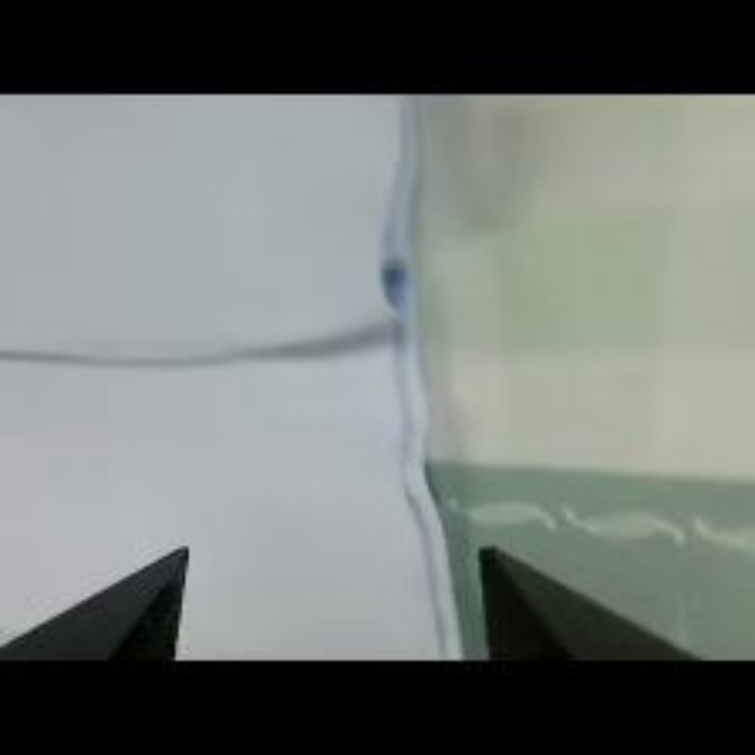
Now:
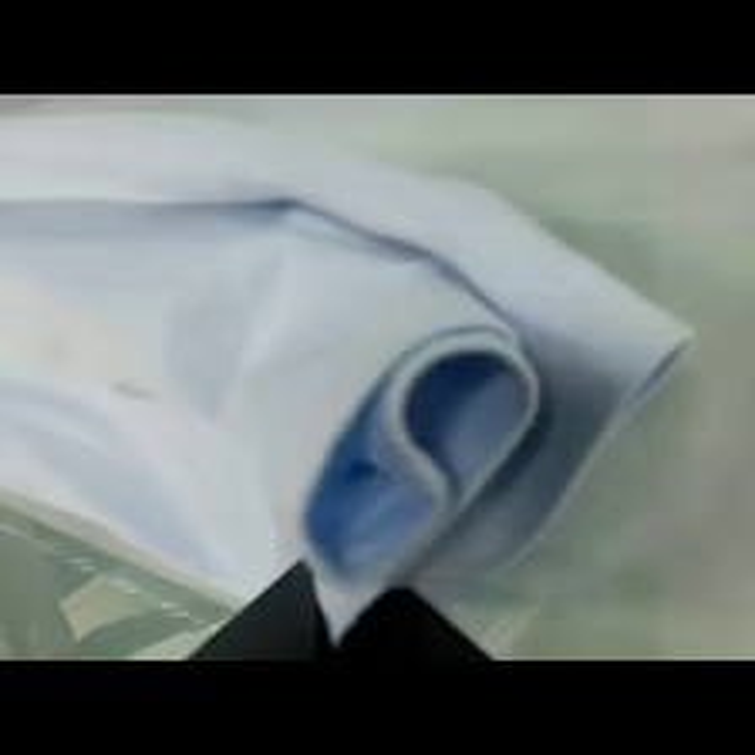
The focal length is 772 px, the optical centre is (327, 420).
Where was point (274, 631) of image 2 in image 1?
on the gripper
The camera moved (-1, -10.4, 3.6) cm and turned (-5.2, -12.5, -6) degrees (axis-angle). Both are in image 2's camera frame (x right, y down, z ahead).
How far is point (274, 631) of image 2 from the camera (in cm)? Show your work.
In image 1: it moves with the camera, so can't triangulate
Estimated depth ≈ 14.2 cm
